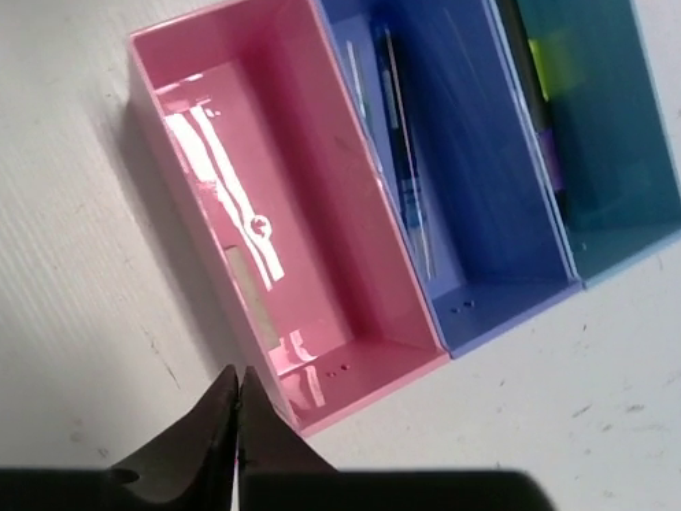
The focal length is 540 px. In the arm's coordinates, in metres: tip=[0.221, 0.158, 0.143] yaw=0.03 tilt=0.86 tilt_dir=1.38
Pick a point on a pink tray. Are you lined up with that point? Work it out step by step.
Pink tray: at (241, 102)
Where the gripper would land if it went straight down: (186, 337)
Error right in the picture ≈ 0.027 m
Error up in the picture ≈ 0.119 m
Picture right, in the arm's axes = (cos(yaw), sin(yaw)) = (cos(0.03), sin(0.03)) = (1.000, 0.030)
Picture up, in the arm's axes = (-sin(yaw), cos(yaw)) = (-0.030, 1.000)
Move = error right * picture right + error up * picture up = 0.027 * (1.000, 0.030) + 0.119 * (-0.030, 1.000) = (0.023, 0.120) m
Goal = tip + move = (0.221, 0.158) + (0.023, 0.120) = (0.244, 0.278) m
Length of the move = sqrt(0.023^2 + 0.120^2) = 0.122 m
Lined up (within 0.02 m)? 0.122 >= 0.02, so no
